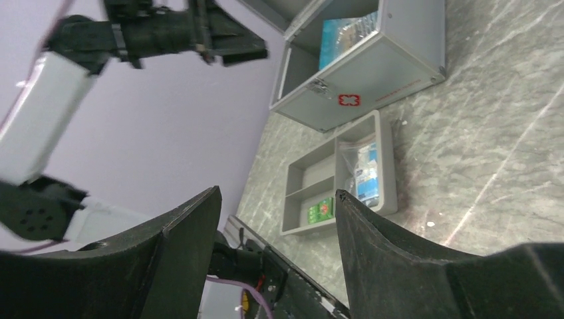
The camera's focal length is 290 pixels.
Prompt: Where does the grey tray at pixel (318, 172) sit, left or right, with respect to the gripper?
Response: right

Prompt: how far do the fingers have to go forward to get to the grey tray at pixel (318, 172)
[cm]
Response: 24.1

